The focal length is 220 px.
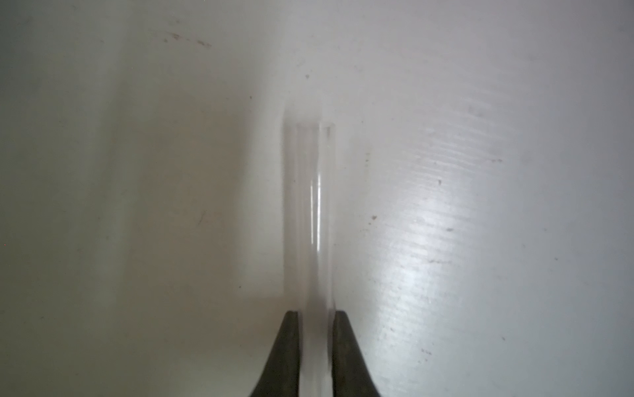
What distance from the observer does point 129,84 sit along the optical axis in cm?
9.9

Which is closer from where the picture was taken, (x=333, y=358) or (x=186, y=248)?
(x=333, y=358)

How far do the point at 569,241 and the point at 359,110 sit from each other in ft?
0.336

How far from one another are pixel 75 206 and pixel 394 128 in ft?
0.492

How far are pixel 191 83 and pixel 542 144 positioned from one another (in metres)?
0.151

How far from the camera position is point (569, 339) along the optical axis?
0.096 m

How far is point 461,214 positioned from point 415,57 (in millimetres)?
64

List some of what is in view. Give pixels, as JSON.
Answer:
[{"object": "clear test tube", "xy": [312, 213]}]

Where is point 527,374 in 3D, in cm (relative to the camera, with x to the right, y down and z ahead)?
(9.3, 7.3, 9.7)

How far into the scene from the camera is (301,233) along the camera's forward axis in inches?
3.85

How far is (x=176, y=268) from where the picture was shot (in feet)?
0.339

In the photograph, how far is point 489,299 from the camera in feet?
0.315

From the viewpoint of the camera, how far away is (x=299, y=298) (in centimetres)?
10.0

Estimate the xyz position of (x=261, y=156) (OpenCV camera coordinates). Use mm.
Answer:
(-24, -17, 97)

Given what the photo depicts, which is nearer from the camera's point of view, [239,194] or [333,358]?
[333,358]

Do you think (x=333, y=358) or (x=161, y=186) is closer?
(x=333, y=358)

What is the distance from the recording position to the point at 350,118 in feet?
0.306

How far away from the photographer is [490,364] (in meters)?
0.098
